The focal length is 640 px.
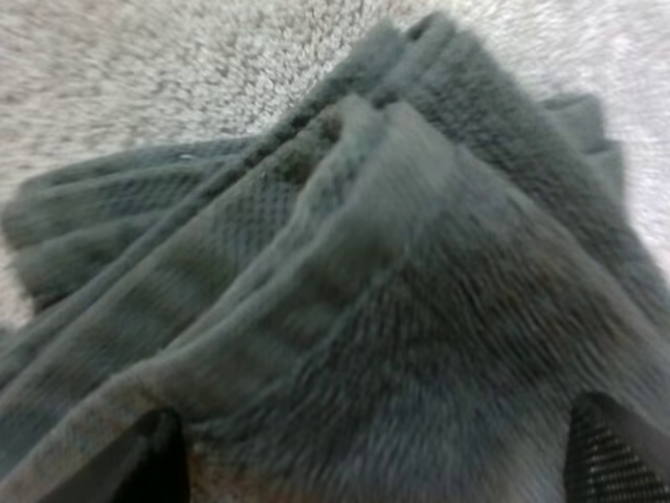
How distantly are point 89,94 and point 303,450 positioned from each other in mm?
104

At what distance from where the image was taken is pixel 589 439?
0.090m

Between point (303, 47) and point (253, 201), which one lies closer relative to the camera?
point (253, 201)

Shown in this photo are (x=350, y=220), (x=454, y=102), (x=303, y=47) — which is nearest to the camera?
(x=350, y=220)

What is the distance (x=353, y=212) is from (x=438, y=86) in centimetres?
3.9

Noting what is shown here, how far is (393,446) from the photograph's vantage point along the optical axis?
0.345ft

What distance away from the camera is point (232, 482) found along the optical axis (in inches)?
4.10

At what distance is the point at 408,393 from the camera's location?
10.6cm

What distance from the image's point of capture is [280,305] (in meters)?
0.100

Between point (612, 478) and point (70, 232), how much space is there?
0.116 m

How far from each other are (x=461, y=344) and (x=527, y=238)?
0.068 feet

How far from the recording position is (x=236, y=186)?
11.3 centimetres

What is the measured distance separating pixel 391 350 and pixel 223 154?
6.5 centimetres

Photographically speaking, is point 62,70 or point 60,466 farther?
point 62,70

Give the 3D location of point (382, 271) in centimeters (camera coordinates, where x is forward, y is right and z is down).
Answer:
(10.1, 0.6, 0.1)

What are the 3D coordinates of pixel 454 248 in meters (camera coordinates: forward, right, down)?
(0.103, 0.017, -0.002)

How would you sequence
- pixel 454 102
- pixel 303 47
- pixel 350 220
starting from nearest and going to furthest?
pixel 350 220 < pixel 454 102 < pixel 303 47

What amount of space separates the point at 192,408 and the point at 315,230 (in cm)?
3.4

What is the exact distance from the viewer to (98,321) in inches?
4.58

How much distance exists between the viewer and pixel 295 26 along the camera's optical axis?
15.0 cm

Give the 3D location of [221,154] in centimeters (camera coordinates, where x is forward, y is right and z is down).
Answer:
(14.3, -2.8, -2.4)

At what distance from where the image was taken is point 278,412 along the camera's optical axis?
100mm

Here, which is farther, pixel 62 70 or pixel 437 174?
pixel 62 70
